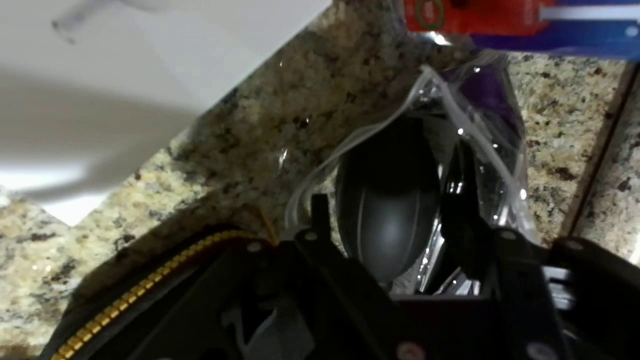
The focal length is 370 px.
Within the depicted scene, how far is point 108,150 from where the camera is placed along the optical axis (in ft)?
0.31

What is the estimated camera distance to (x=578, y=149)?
0.687ft

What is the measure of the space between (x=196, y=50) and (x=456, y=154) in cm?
12.4

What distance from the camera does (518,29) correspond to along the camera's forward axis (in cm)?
13.0

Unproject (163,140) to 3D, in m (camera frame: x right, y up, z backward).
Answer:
(-0.044, 0.011, -0.101)

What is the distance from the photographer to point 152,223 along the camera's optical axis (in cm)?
15.6

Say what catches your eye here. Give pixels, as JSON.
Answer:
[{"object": "clear bag", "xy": [475, 125]}]

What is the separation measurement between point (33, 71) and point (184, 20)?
3.6 cm

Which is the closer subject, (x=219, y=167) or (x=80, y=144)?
(x=80, y=144)

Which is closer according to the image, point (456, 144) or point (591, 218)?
point (456, 144)

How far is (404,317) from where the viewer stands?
0.08m

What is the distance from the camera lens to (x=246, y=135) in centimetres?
16.5

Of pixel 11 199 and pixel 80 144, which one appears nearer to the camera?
pixel 80 144

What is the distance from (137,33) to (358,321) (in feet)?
0.28

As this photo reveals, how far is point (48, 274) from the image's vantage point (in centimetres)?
14.1

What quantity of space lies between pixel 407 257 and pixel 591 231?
0.358 ft

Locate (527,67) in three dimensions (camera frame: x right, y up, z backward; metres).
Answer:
(0.126, 0.070, -0.225)

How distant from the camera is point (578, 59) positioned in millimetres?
203
